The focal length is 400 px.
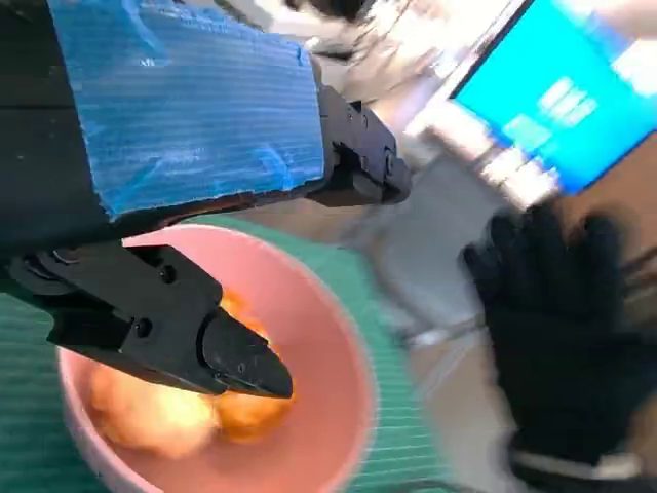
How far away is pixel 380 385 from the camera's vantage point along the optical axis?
435 mm

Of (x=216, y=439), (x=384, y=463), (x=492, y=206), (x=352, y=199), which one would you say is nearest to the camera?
(x=352, y=199)

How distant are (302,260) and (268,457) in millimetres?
281

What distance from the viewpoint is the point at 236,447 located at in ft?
0.881

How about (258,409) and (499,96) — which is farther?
(499,96)

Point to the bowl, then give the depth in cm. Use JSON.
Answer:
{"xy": [330, 348], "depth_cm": 33.1}

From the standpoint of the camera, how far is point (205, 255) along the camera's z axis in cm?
29.5

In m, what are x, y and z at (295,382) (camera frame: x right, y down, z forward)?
(-0.026, 0.110, 0.332)

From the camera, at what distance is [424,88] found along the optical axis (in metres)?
2.804

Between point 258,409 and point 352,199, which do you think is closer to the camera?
point 352,199

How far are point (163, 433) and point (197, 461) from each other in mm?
33

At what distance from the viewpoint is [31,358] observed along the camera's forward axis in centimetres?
26.4

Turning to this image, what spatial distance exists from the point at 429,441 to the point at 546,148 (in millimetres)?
1064

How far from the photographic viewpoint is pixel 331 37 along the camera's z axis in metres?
1.364

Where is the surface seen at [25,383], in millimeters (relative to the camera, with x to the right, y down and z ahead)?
(-191, 85, 252)

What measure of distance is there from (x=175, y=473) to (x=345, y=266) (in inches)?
14.79

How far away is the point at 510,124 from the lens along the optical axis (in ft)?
3.873

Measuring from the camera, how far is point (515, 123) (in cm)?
117.5
